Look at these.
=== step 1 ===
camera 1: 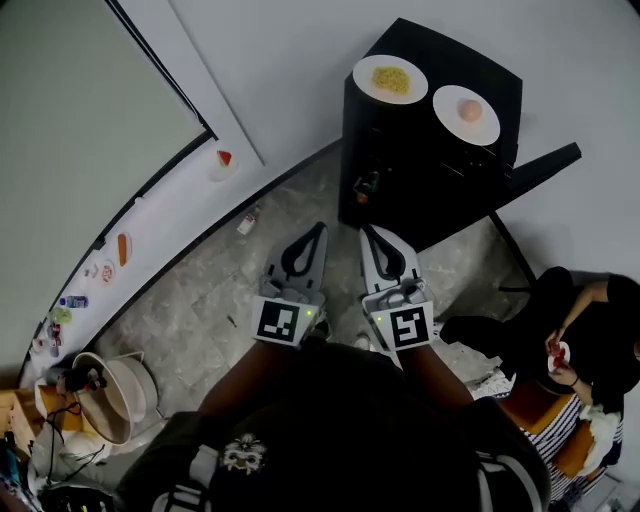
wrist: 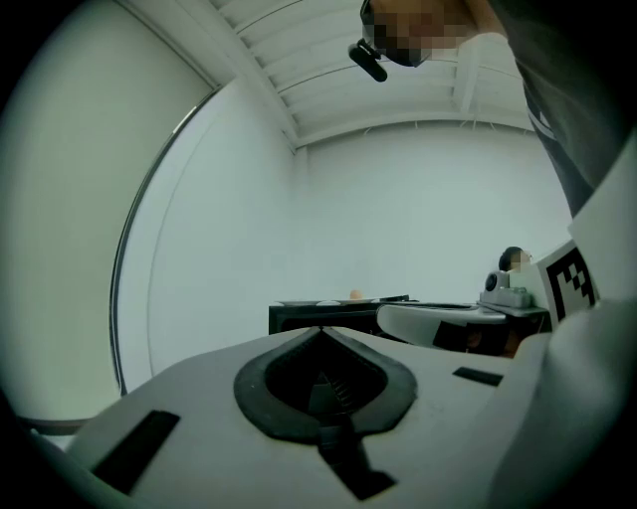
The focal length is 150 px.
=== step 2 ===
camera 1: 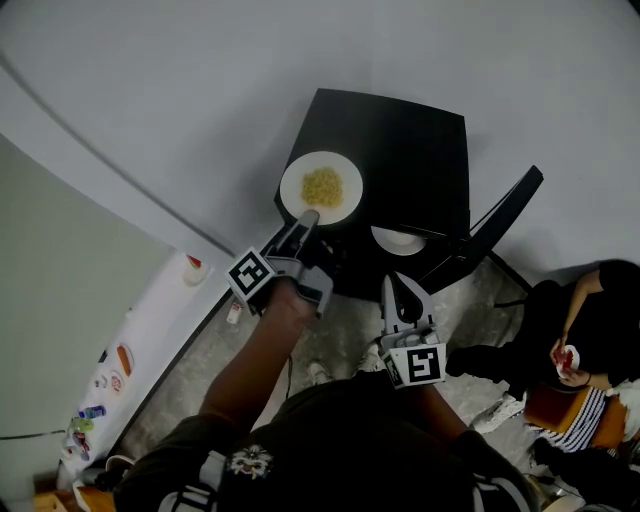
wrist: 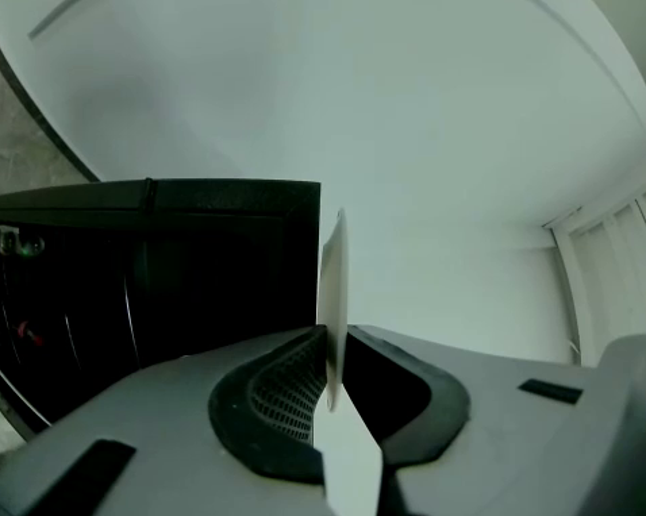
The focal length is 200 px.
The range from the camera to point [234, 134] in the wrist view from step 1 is 28.7 inches.
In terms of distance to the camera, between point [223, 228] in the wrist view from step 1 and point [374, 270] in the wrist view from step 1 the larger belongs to point [374, 270] in the wrist view from step 1.
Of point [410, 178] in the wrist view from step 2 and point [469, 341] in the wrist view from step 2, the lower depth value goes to point [410, 178] in the wrist view from step 2.
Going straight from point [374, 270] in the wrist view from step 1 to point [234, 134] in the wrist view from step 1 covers 52.6 inches.
